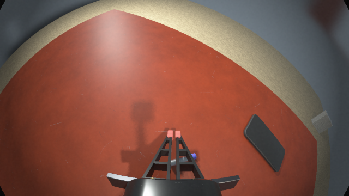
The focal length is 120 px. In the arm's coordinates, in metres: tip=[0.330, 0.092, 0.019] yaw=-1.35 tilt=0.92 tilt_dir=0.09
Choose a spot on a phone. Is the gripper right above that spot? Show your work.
Phone: pixel (265, 142)
Going straight down, the gripper lands at: (171, 136)
Error right in the image ≈ 0.221 m
Error up in the image ≈ -0.021 m
Image right, in the arm's axes = (cos(yaw), sin(yaw)) = (cos(-1.35), sin(-1.35)) = (0.219, -0.976)
Image up, in the arm's axes = (-sin(yaw), cos(yaw)) = (0.976, 0.219)
Move = error right * image right + error up * image up = 0.221 * (0.219, -0.976) + (-0.021) * (0.976, 0.219) = (0.028, -0.220) m
Target = tip + move = (0.330, 0.092) + (0.028, -0.220) = (0.358, -0.128) m
Length of the move = sqrt(0.028^2 + (-0.220)^2) = 0.222 m
Lined up (within 0.02 m)? 0.222 >= 0.02, so no
